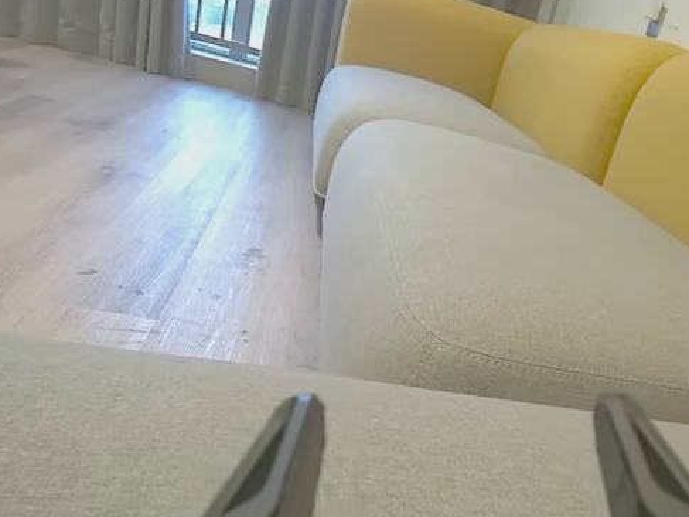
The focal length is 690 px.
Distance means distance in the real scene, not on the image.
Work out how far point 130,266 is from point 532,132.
Approx. 128 cm
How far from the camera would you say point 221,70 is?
Approx. 360 cm
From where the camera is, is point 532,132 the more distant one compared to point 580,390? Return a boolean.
True
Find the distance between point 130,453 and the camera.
Approx. 28 cm
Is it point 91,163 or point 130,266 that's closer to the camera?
Point 130,266
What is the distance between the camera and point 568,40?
Approx. 208 cm
